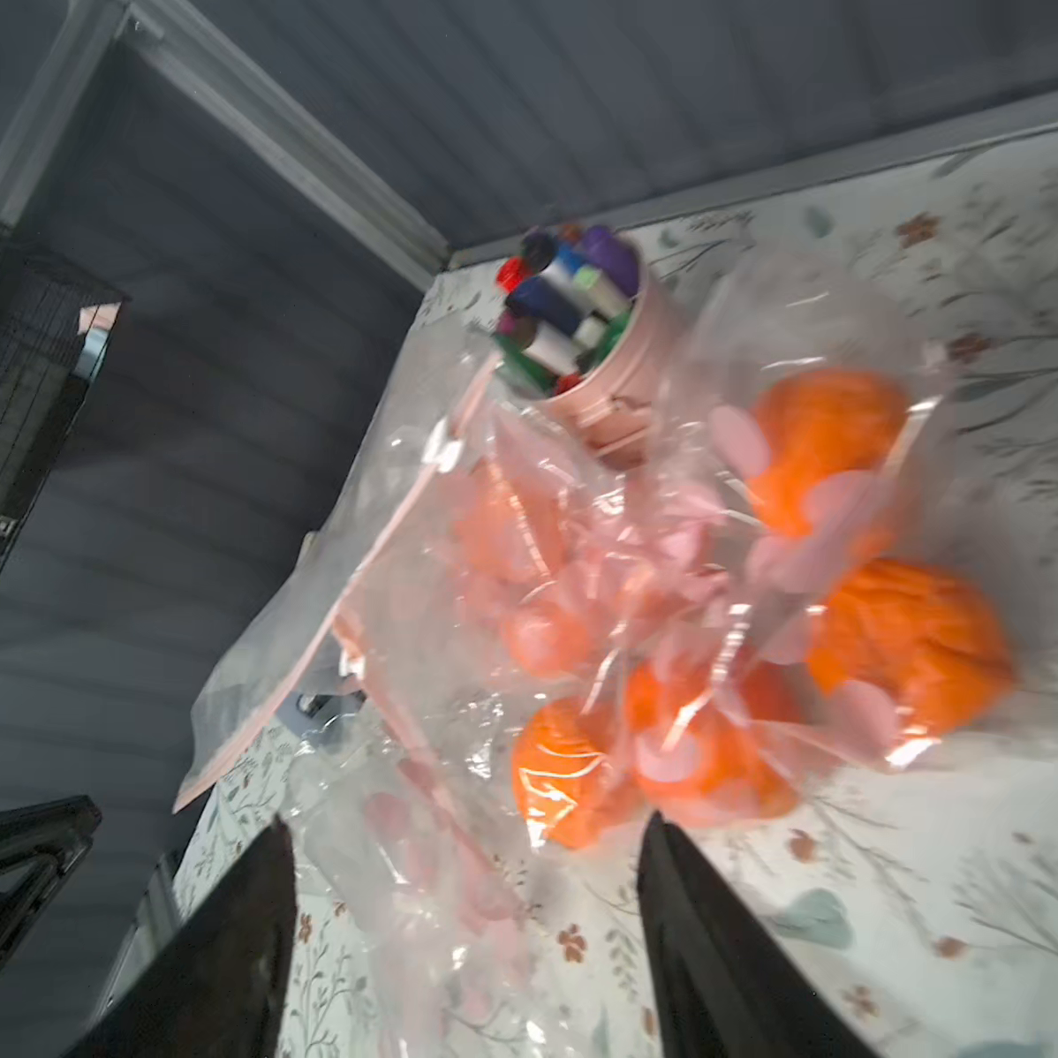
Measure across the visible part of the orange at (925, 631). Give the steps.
Physical span ≈ 4.8 cm
Endpoints: (890, 694), (957, 577)
Span in the image = √((957 − 890)² + (694 − 577)²) = 135 px
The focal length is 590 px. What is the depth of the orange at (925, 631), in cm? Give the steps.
Depth = focal length × physical span / span in the image = 590 × 4.8 / 135 = 21.0 cm
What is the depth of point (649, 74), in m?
0.407
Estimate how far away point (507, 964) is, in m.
0.329
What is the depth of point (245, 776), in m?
0.613
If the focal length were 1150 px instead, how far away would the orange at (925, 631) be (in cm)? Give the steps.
Depth = focal length × physical span / span in the image = 1150 × 4.8 / 135 = 40.9 cm
